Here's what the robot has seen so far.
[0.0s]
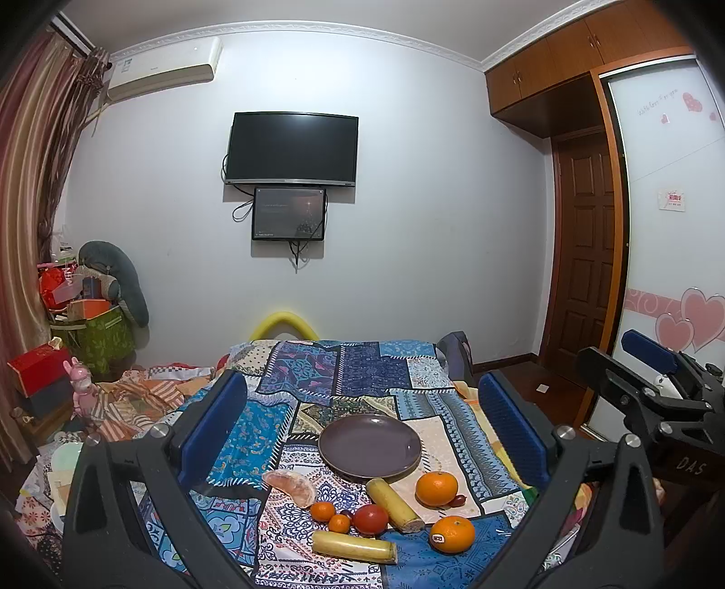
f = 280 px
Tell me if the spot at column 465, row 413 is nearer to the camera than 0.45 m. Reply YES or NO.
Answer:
NO.
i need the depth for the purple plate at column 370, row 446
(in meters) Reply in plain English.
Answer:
Estimated at 0.48 m.
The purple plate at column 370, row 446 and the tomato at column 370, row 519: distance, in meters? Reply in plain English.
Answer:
Around 0.20 m, point to point.
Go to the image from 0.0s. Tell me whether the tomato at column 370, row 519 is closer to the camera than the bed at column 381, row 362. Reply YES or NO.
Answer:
YES.
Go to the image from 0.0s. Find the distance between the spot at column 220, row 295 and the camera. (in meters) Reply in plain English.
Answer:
It's roughly 1.45 m from the lens.
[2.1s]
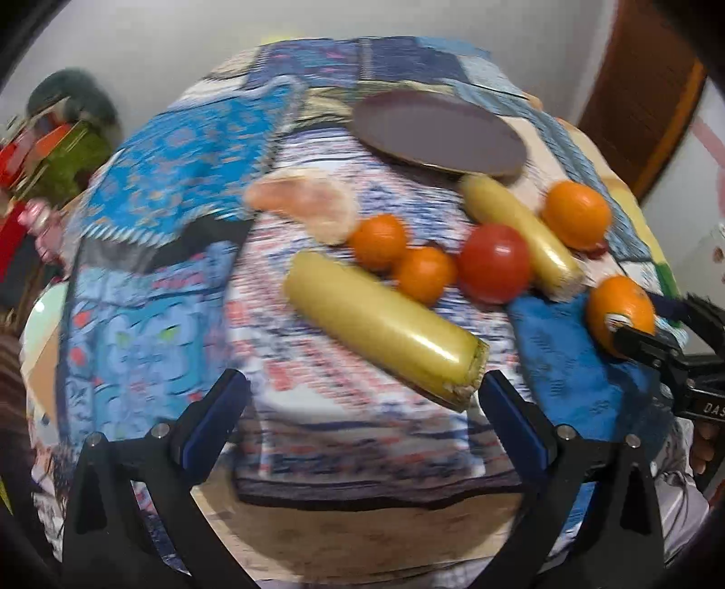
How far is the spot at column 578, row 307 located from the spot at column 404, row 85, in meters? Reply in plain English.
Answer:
approx 0.41 m
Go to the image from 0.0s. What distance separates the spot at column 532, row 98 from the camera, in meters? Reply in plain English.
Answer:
It's roughly 1.25 m from the lens.
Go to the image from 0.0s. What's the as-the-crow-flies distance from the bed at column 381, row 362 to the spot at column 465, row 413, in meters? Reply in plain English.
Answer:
That's roughly 0.32 m.
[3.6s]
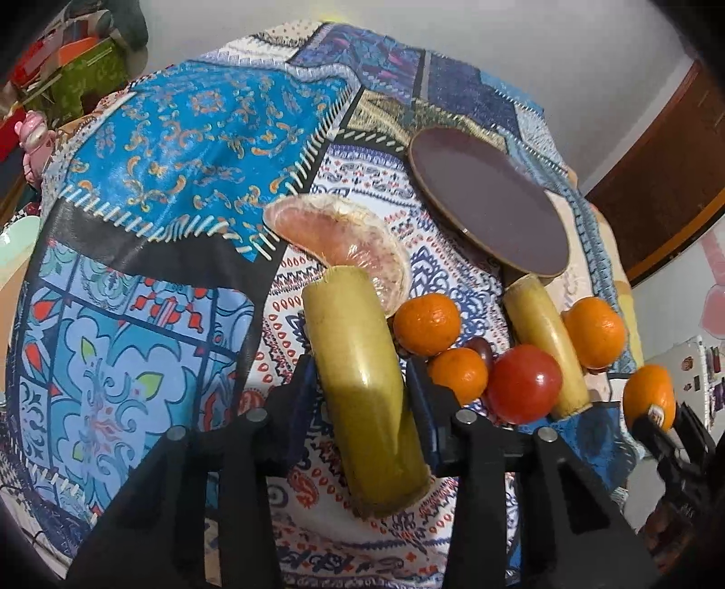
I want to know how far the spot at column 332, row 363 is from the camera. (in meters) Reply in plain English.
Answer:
Depth: 0.11 m.
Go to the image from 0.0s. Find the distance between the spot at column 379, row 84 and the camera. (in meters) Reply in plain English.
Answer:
It's roughly 1.45 m from the lens.
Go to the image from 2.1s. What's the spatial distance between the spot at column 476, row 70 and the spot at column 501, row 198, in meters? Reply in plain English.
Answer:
It's about 0.49 m.
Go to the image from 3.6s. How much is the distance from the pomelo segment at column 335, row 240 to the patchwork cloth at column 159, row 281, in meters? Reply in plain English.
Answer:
About 0.11 m.
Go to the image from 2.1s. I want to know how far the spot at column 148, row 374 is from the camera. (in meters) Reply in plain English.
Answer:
Depth: 0.14 m.
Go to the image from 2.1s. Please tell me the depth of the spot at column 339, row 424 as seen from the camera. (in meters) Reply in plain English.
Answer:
Its depth is about 0.11 m.
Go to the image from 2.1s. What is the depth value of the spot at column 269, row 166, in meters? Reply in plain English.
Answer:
It's 0.23 m away.
